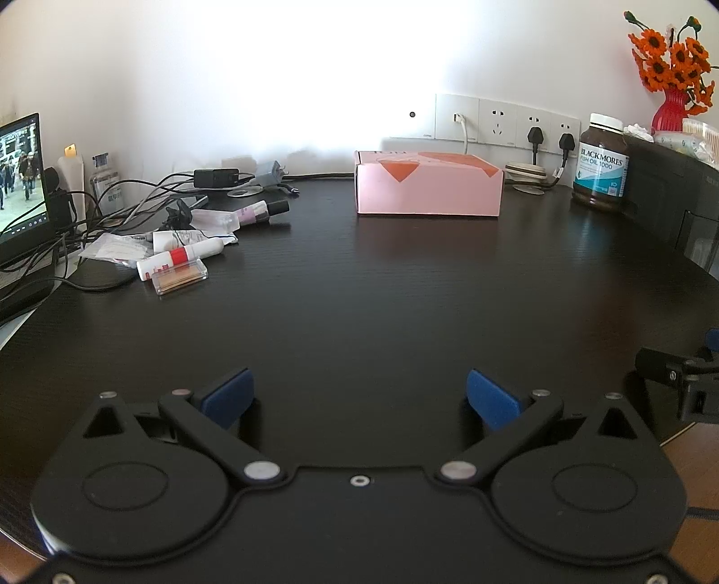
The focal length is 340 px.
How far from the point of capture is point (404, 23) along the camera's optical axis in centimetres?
45.2

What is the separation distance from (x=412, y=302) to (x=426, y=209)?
18.4cm

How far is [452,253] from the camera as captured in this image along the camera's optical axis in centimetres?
28.8

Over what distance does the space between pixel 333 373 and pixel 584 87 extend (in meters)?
0.776

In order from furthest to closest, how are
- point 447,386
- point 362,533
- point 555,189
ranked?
point 555,189, point 447,386, point 362,533

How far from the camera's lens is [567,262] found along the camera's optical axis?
0.278 m

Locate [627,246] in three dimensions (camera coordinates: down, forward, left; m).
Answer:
(-0.060, 0.326, -0.340)

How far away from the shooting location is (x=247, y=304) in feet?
0.715

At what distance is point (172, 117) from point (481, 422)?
26.45 inches

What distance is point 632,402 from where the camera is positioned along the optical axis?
5.22 inches

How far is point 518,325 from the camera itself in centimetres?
19.8

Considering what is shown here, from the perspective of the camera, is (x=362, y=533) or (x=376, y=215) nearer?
(x=362, y=533)

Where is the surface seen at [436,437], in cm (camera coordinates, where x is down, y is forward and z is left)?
(6.1, 13.1, -3.2)

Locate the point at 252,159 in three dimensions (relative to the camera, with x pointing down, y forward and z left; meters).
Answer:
(-0.245, 0.562, 0.200)

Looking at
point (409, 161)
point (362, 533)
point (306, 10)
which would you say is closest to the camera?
point (362, 533)

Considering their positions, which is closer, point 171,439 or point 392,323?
point 171,439

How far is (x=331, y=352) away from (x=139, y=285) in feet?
0.605

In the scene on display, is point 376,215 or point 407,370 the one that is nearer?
point 407,370

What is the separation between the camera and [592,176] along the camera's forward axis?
0.440 meters

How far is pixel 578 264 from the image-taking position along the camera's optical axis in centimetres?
27.6

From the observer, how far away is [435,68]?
0.500m

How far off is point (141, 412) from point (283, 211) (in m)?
0.312

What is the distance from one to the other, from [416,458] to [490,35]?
2.259 feet
